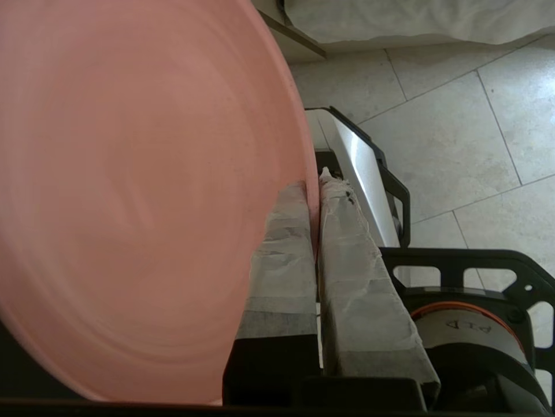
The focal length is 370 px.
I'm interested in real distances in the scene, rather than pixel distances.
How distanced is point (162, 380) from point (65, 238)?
0.088 meters

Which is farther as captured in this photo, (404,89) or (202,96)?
(404,89)

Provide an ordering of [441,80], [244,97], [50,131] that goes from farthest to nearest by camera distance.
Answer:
[441,80] > [50,131] > [244,97]

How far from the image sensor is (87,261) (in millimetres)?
195

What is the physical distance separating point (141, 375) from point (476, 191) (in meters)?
1.028

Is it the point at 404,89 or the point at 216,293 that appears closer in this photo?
the point at 216,293

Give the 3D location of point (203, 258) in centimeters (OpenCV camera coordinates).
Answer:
(-3.6, 2.4, 18.2)

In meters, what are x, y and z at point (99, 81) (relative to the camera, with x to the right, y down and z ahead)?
(-0.082, -0.059, 0.174)

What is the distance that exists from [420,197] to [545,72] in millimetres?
419

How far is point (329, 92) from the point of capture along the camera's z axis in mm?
1077

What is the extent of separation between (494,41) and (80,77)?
71.4 centimetres

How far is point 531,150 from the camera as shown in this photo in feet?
3.070

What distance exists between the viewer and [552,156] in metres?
0.923

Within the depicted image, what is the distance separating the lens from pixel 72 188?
0.191 meters

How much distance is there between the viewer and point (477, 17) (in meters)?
0.580

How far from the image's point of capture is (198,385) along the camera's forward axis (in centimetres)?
17.0

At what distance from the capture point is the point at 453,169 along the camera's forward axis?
100.8 cm
